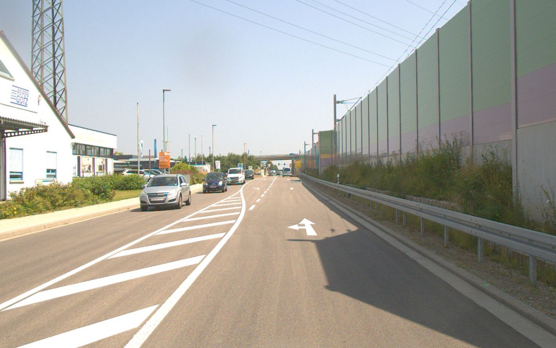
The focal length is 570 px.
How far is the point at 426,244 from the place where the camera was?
1154 cm

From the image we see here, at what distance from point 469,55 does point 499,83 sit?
2.65 m

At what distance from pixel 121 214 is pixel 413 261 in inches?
598

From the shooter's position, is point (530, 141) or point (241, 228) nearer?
point (530, 141)

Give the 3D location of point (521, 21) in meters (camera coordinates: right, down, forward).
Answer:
(5.07, -3.02, 11.63)

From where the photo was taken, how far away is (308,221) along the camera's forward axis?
56.0ft

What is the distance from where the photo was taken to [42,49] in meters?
46.5

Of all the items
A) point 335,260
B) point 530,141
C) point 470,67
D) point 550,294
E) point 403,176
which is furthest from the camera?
point 403,176

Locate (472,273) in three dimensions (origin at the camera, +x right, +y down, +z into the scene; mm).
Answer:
(2877, 1402, 8317)

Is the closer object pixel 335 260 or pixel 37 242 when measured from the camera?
pixel 335 260

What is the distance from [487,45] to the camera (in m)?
17.3

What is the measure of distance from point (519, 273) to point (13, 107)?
102 ft

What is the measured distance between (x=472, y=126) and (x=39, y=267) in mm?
13945

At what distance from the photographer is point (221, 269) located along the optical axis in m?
8.94

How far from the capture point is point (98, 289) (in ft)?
25.1

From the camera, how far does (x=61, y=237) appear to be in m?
14.8

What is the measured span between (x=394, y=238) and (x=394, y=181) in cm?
877

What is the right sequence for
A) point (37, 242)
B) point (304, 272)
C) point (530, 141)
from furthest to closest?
point (37, 242) → point (530, 141) → point (304, 272)

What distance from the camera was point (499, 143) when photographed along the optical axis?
16449 mm

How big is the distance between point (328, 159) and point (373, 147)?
37.3m

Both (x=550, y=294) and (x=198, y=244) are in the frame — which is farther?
(x=198, y=244)

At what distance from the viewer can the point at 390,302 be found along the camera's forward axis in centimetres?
670

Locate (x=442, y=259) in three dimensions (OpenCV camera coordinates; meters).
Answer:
(2.84, 1.40, 9.72)
